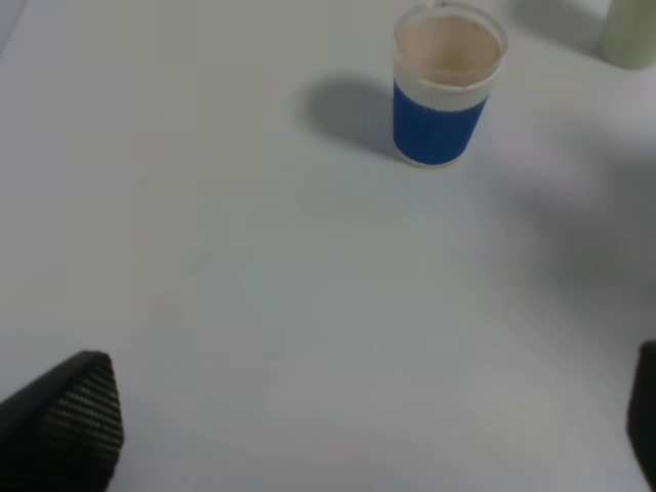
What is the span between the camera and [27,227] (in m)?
0.386

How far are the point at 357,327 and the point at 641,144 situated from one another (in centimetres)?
25.2

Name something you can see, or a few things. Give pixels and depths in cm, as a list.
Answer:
- white table (256,286): 36.6 cm
- blue-banded white cup (442,88): 35.0 cm

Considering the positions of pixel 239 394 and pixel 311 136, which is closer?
pixel 239 394

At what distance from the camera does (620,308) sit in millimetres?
366

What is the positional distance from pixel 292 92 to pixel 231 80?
48 mm

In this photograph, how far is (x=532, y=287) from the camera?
37.2 cm

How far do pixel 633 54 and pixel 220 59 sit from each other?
0.310 meters

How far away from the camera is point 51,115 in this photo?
1.455ft

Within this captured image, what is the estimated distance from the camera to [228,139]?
434 millimetres

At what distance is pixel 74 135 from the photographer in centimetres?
43.3

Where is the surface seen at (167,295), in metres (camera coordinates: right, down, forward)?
(-0.096, 0.027, 0.360)

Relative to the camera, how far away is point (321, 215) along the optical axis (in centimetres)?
39.9

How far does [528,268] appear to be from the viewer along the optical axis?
0.381m

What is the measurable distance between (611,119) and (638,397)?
409mm

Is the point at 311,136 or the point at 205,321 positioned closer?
the point at 205,321

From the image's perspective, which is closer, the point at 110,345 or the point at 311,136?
the point at 110,345

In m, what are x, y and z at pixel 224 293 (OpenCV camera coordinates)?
(-0.063, 0.026, 0.362)
